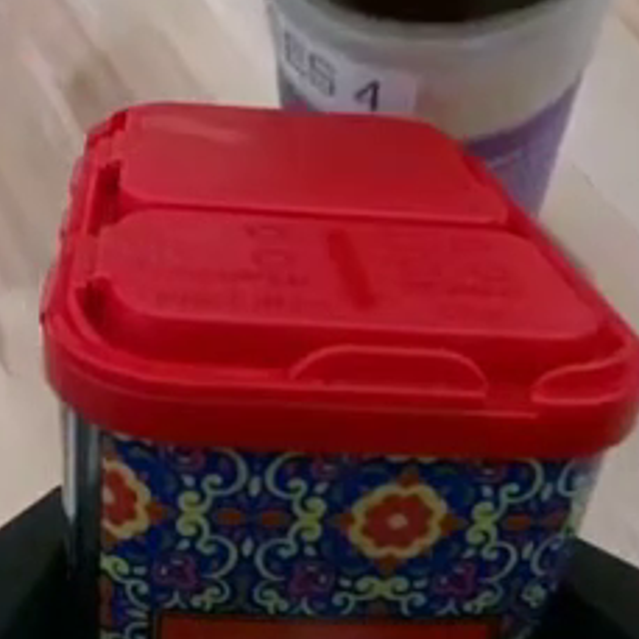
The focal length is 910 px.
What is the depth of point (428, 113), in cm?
11.8
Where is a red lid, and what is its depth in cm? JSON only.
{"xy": [316, 299], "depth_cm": 6.9}
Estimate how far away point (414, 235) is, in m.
0.080
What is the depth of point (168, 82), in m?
0.226
